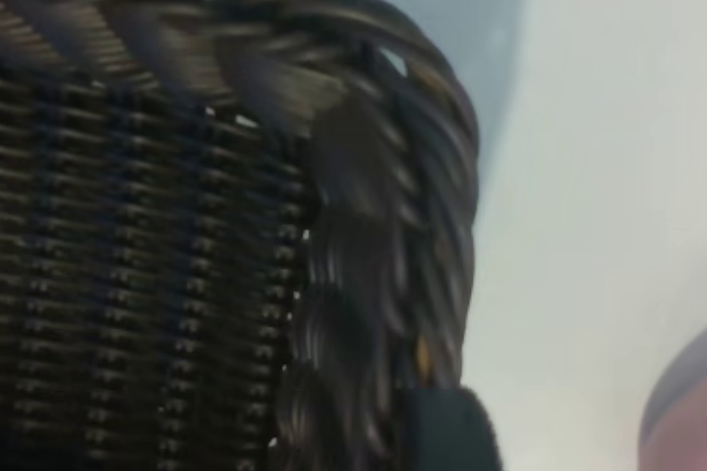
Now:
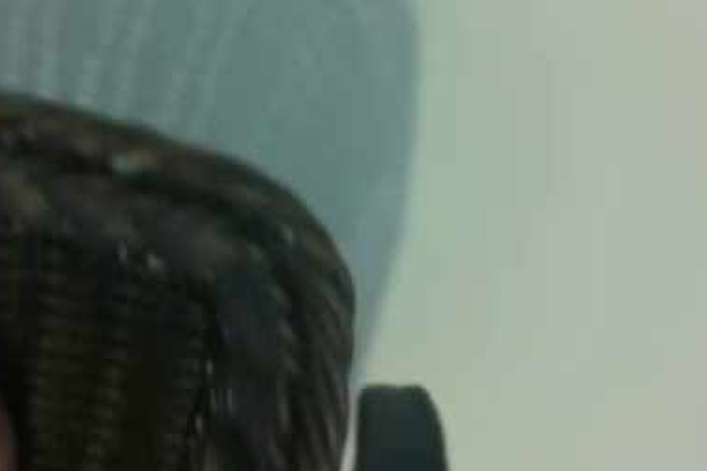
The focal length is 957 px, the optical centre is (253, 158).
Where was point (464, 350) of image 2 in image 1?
[593, 210]
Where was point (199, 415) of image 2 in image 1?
[297, 286]
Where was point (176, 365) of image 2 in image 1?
[272, 232]
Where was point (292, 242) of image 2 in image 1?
[405, 72]
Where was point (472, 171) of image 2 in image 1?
[604, 6]
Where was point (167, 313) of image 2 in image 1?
[260, 177]
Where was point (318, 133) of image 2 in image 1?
out of view
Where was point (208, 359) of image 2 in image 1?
[305, 226]
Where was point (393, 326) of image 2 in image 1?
[511, 185]
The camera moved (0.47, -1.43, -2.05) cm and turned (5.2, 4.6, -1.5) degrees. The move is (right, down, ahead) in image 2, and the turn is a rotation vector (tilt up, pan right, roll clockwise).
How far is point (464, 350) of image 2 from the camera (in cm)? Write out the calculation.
Match in image 1: (593, 210)
Lens distortion: small
Corrected for the turn = (593, 210) rotated by (-5.2, -4.6, 1.5) degrees = (509, 303)
Parallax in y = 303 - 350 = -47 px
Pixels from centre = 303 - 158 = 145 px
Depth = (focal length * move down - pixels from centre * move ahead) / parallax = (957 * (-1.43) - 145 * (-2.05)) / (-47) = (-1368.51 - (-297.25)) / (-47) = -1071.26 / (-47) = 22.8 cm
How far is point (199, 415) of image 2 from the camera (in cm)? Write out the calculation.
Match in image 1: (297, 286)
Lens distortion: small
Corrected for the turn = (297, 286) rotated by (-5.2, -4.6, 1.5) degrees = (216, 376)
Parallax in y = 376 - 415 = -39 px
Pixels from centre = 376 - 158 = 218 px
Depth = (focal length * move down - pixels from centre * move ahead) / parallax = (957 * (-1.43) - 218 * (-2.05)) / (-39) = (-1368.51 - (-446.9)) / (-39) = -921.61 / (-39) = 23.6 cm
